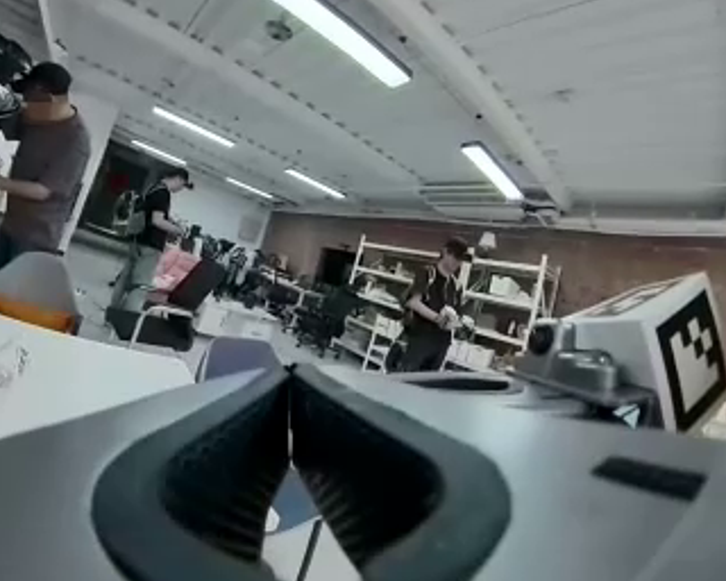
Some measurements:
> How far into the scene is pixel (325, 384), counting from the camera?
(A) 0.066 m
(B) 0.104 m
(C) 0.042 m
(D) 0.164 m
(B)
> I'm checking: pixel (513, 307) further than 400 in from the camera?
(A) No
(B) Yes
(A)
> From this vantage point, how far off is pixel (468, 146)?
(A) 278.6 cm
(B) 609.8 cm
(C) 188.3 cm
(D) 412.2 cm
(A)
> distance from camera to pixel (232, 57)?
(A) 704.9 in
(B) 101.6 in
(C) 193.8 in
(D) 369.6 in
(B)
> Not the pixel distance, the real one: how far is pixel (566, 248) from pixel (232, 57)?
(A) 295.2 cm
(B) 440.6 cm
(B)
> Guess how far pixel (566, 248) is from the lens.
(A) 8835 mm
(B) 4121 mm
(B)
